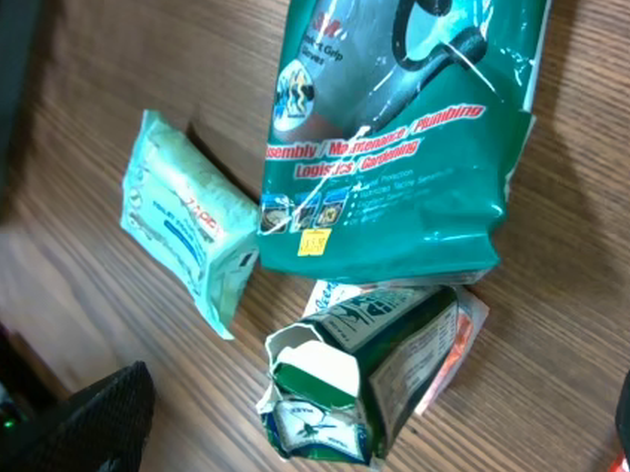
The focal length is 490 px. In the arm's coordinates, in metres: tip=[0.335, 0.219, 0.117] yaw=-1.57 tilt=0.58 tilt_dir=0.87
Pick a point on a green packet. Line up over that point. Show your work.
Green packet: at (358, 356)
Where the gripper would land: (521, 275)
Offset right in the picture ≈ -0.017 m
Offset up in the picture ≈ -0.002 m
Picture right, in the arm's axes = (cos(yaw), sin(yaw)) = (cos(-1.57), sin(-1.57)) = (0.001, -1.000)
Picture up, in the arm's axes = (-sin(yaw), cos(yaw)) = (1.000, 0.001)
Move = offset right × picture right + offset up × picture up = -0.017 × (0.001, -1.000) + (-0.002) × (1.000, 0.001) = (-0.002, 0.017) m
Target = tip + move = (0.335, 0.219) + (-0.002, 0.017) = (0.333, 0.236) m
Distance to move = √((-0.002)² + 0.017²) = 0.017 m
Lined up to begin with (within 0.02 m)? 0.017 < 0.02, so yes
